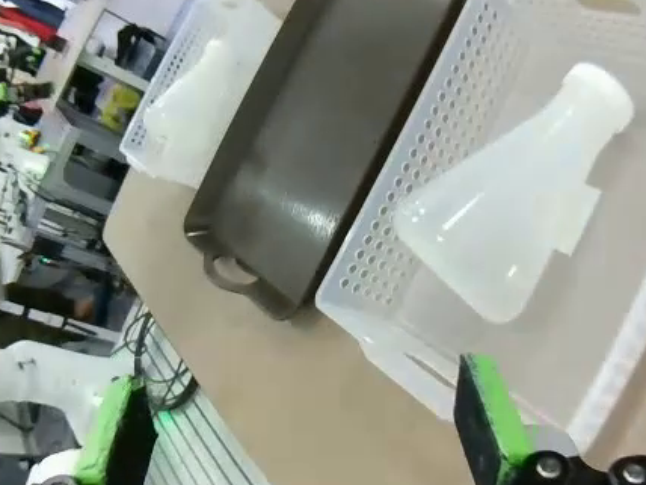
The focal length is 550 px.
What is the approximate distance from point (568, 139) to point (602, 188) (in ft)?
0.18

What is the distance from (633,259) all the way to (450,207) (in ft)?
0.44

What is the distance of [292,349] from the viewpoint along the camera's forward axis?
621 mm

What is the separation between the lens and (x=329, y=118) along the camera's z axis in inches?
26.08

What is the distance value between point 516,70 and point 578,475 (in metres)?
0.43

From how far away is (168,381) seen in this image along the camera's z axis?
35.63 inches

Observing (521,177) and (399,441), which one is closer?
(521,177)

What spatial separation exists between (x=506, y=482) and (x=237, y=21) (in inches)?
30.21

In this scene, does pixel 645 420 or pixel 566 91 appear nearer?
pixel 645 420

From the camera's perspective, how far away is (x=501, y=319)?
0.35 meters

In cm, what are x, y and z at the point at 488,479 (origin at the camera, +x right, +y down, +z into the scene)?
(3.7, 5.1, 11.0)

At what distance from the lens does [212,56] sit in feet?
2.48

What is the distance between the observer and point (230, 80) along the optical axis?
2.531ft

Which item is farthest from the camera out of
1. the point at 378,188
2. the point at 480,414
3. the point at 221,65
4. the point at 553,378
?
the point at 221,65

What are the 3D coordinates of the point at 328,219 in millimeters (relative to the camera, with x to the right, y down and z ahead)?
(6, -25, 603)

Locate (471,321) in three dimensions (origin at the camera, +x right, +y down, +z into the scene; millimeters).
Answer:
(117, 61, 417)

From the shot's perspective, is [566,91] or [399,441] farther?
[399,441]

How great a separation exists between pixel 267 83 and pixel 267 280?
28.3 cm

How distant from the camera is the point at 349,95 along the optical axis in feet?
2.12

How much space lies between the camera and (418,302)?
0.47 m

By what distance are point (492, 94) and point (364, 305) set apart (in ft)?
0.70

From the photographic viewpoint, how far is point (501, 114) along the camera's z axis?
0.46 meters

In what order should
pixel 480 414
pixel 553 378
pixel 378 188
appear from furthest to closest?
pixel 378 188 → pixel 553 378 → pixel 480 414
